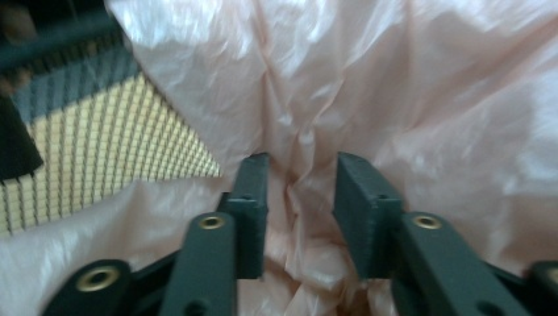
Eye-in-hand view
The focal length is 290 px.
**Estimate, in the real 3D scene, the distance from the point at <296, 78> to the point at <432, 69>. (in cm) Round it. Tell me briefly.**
Roughly 4 centimetres in a straight line.

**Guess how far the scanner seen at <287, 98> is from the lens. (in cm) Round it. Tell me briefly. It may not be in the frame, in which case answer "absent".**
absent

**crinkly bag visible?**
yes

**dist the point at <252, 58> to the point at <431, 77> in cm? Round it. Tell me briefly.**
I'd say 6 centimetres.

